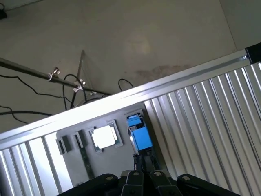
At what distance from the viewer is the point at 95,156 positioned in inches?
13.78

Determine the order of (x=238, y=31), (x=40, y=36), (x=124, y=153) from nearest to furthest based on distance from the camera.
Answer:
(x=124, y=153) < (x=238, y=31) < (x=40, y=36)

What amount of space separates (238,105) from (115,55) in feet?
3.305

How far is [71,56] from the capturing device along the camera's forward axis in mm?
1236

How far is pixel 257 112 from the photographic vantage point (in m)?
0.355

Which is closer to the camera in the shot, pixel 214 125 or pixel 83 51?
pixel 214 125

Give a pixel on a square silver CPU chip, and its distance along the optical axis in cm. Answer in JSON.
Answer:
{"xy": [103, 136], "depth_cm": 33.8}

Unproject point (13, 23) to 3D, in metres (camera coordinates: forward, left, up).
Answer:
(1.275, 0.939, 0.610)

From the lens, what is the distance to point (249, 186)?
35.0cm

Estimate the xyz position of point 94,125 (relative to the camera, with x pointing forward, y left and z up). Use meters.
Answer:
(0.353, 0.078, -0.056)

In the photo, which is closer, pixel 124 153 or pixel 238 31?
pixel 124 153

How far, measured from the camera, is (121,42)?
1238mm

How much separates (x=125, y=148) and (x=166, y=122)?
0.107 meters

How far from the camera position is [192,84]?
360mm

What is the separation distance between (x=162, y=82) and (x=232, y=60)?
16.7cm

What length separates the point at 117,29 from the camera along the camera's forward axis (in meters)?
1.246

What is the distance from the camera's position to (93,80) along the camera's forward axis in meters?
1.219

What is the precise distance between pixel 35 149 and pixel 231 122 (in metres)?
0.446
